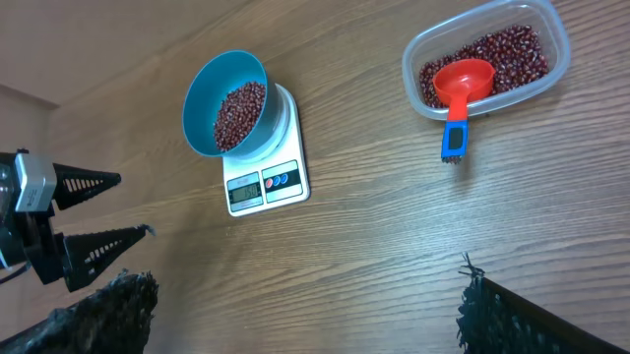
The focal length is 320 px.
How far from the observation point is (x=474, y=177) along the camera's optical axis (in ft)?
1.28

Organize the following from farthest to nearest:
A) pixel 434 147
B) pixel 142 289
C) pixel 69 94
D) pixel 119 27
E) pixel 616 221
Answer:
pixel 69 94
pixel 119 27
pixel 434 147
pixel 616 221
pixel 142 289

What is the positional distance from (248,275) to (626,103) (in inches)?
20.86

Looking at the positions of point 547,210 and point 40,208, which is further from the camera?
point 547,210

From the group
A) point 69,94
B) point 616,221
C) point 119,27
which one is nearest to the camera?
point 616,221

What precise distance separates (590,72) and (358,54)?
291 millimetres

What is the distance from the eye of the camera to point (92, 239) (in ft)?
1.05

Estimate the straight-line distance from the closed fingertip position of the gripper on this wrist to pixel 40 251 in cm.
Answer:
33.7

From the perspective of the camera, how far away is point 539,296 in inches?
13.33

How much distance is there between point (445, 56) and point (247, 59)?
0.926 ft

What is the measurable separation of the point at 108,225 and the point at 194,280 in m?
0.30

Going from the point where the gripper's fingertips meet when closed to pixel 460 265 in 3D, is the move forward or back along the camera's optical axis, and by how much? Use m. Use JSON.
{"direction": "forward", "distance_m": 0.285}

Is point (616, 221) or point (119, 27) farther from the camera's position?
point (119, 27)

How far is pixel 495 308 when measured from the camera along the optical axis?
79mm

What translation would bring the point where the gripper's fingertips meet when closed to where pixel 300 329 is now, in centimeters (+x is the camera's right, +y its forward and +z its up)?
(-1.6, 36.2, -18.7)

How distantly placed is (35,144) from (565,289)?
1.23 meters

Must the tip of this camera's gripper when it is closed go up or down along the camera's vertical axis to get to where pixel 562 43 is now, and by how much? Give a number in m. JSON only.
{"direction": "up", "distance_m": 0.165}

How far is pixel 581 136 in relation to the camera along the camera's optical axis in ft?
1.15

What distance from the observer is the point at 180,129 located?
66.7 cm

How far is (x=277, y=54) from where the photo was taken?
0.58 m

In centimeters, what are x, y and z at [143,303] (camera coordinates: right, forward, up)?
(-4.7, 8.7, -3.5)

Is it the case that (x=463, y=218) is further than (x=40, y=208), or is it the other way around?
(x=463, y=218)

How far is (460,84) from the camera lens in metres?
0.39

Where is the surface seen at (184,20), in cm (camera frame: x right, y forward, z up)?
(-27.4, 68.1, 33.4)

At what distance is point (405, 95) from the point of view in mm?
454

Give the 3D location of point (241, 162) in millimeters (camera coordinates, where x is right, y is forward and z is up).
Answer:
(-118, 536, 21)

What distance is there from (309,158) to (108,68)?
646mm
